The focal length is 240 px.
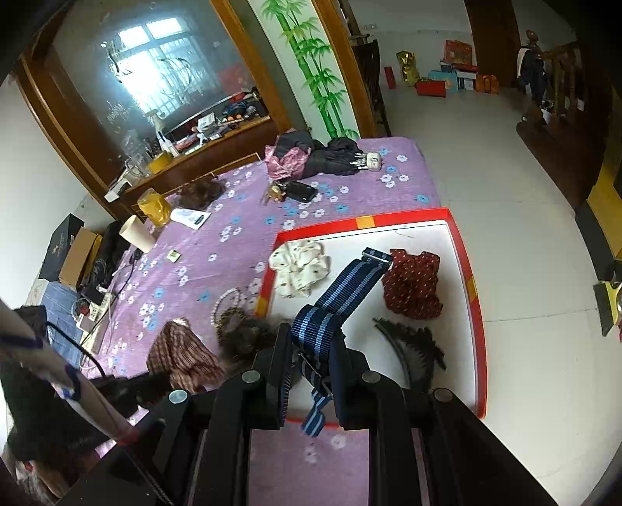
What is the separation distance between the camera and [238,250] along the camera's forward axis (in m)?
0.44

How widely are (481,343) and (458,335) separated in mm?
32

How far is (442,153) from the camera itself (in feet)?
5.00

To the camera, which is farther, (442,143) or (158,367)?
(442,143)

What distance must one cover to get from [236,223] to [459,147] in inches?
77.51

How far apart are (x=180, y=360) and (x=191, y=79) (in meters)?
1.01

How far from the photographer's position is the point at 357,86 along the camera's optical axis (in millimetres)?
508

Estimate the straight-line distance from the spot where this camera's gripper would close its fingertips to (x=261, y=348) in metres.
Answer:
0.14

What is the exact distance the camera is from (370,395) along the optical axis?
6.9 cm

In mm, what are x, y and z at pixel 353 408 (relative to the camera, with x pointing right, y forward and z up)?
(15, 67, -45)

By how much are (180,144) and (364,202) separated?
2.903 feet

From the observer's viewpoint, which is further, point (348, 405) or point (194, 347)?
point (194, 347)

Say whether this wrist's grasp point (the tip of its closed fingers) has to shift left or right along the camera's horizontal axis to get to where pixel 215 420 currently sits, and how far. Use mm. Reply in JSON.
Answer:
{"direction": "left", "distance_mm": 27}

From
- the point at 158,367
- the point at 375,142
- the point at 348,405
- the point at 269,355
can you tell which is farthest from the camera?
the point at 375,142

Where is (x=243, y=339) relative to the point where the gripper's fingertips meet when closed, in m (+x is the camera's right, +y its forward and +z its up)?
(-0.071, 0.123, -0.043)

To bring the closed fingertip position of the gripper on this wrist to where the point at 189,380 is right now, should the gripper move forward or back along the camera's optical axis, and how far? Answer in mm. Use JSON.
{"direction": "forward", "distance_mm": 23}

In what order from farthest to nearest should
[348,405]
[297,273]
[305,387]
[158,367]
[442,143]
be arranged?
[442,143] > [297,273] > [305,387] > [158,367] > [348,405]

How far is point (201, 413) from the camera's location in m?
0.06

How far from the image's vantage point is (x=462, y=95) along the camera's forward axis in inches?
83.49

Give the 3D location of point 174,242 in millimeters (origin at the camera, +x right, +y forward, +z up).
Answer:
(-345, 551, 67)

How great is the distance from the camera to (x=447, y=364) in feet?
0.67

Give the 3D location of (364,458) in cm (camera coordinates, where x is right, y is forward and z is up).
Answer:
(5.9, 18.4, -19.6)

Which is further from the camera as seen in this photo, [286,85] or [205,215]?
[286,85]

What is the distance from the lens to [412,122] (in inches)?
76.23

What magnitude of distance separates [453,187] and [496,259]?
61.5cm

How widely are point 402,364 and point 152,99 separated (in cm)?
129.2

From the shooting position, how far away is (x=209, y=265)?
1.455ft
